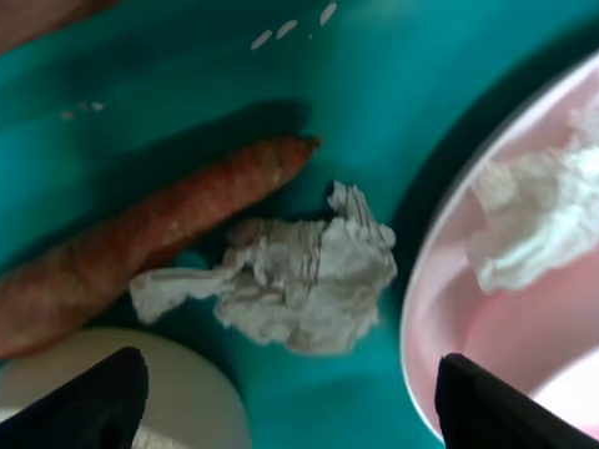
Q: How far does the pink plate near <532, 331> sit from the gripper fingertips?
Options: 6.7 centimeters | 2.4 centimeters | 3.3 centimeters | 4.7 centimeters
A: 6.7 centimeters
